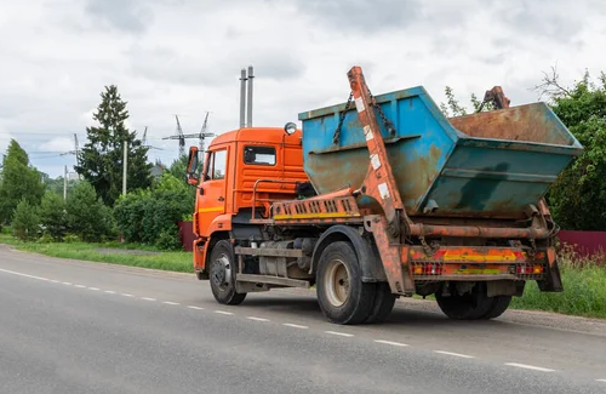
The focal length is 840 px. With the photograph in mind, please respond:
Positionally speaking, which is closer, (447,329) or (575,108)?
(447,329)

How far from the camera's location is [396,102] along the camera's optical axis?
1047cm

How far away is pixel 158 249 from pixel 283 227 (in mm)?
26530

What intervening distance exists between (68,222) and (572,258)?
3536 cm

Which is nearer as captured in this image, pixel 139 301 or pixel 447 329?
pixel 447 329

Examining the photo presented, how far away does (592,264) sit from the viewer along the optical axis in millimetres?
17714

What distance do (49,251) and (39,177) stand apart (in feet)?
140

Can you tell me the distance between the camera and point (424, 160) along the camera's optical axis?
10.1m

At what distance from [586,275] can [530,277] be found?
440 cm

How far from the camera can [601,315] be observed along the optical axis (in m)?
12.1

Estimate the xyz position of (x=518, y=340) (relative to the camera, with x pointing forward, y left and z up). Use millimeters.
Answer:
(9650, -2497, -1660)

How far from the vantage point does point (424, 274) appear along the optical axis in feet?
33.0

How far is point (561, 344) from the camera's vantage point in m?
9.25

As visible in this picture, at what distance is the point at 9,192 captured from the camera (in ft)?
244

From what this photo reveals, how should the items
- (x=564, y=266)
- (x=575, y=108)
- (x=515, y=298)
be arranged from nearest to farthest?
(x=515, y=298) → (x=564, y=266) → (x=575, y=108)

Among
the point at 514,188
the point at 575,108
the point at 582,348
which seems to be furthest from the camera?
the point at 575,108

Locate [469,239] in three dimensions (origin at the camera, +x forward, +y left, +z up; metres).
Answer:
(10.66, -2.13, -0.54)

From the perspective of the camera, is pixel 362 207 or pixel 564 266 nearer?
pixel 362 207

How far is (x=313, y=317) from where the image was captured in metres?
12.3

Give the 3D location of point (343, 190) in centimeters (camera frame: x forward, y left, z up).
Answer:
(1120, -54, 8)

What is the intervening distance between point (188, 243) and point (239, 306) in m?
24.5

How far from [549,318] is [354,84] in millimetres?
4529

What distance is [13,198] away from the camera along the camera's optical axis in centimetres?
7433
